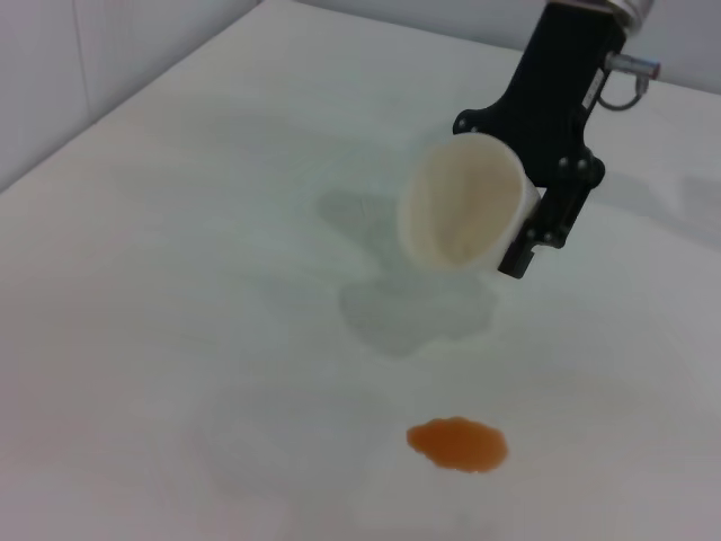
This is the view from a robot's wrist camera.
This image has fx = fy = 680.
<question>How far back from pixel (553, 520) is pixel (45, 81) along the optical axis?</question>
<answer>Approximately 0.165 m</answer>
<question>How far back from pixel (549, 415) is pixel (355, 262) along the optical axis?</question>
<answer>Approximately 0.084 m</answer>
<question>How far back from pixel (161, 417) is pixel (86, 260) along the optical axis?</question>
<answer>Approximately 0.084 m</answer>
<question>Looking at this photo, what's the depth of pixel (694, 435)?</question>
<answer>Approximately 0.392 m</answer>
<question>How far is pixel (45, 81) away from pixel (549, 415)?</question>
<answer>Approximately 0.415 m</answer>
